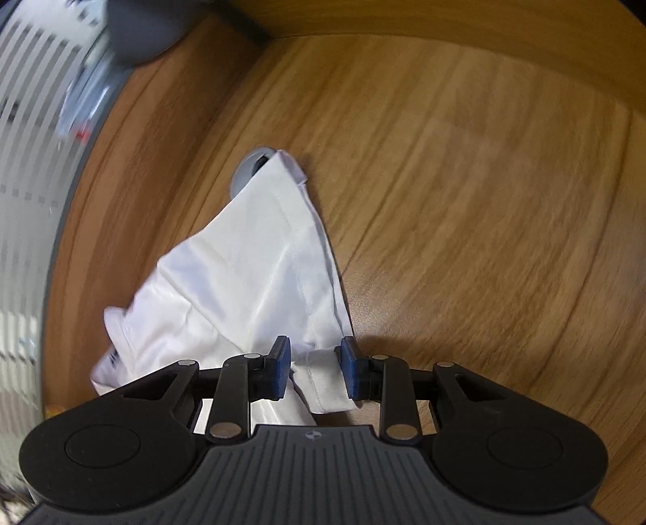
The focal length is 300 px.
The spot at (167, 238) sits 32.5 cm from the camera.
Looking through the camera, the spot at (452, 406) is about 6.1 cm away.
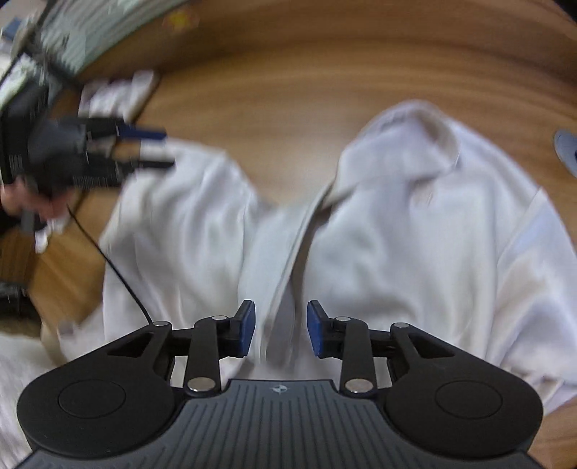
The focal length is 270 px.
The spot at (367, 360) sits 6.6 cm from the camera.
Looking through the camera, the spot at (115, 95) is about 42.4 cm away.
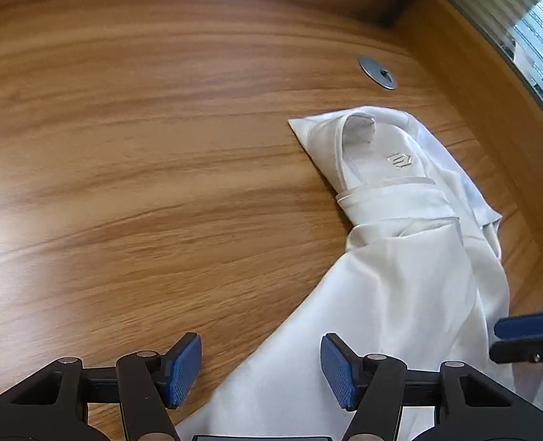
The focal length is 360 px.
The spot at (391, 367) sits 8.4 cm from the camera.
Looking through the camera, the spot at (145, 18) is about 29.1 cm away.
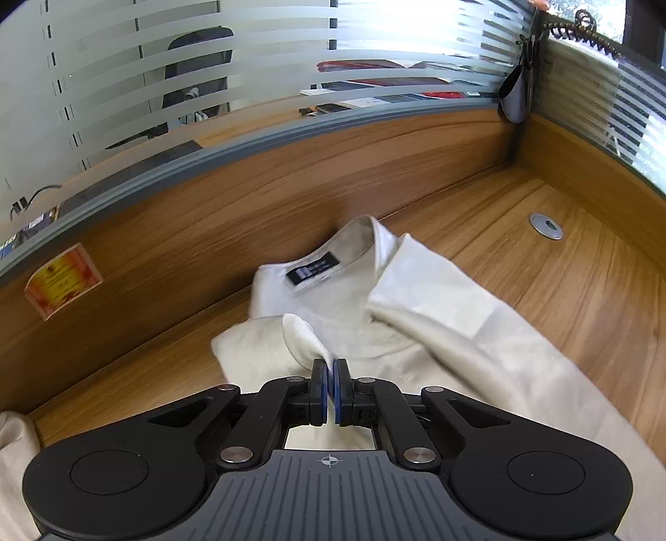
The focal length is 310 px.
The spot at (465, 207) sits 40.2 cm from the camera.
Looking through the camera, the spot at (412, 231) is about 36.2 cm away.
